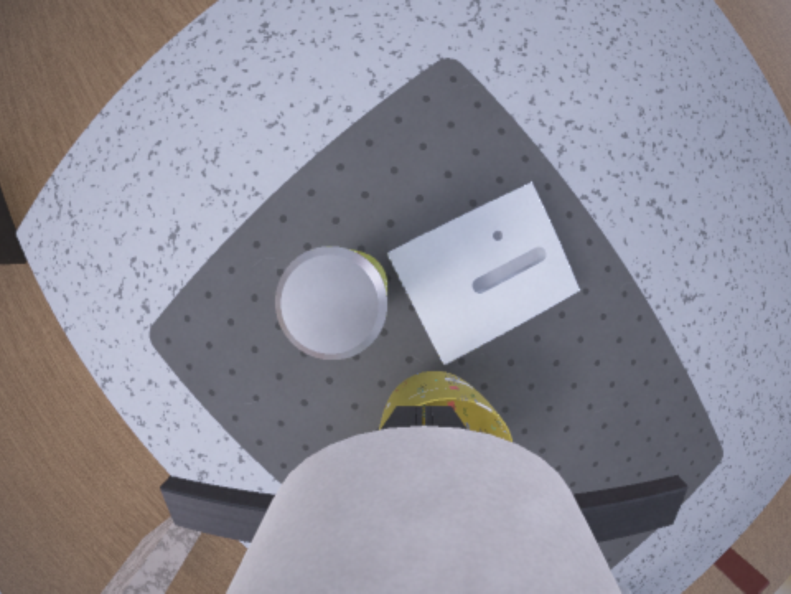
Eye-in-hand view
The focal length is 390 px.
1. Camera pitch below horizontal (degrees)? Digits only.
84
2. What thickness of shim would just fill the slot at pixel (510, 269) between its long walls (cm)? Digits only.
1.2
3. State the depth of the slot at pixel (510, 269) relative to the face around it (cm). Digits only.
1.6
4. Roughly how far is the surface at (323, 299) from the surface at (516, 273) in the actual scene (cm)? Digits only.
18.0
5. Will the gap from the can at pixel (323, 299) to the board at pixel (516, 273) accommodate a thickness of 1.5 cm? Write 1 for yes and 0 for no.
0
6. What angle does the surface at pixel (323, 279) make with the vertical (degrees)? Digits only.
90
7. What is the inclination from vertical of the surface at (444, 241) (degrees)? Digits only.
90
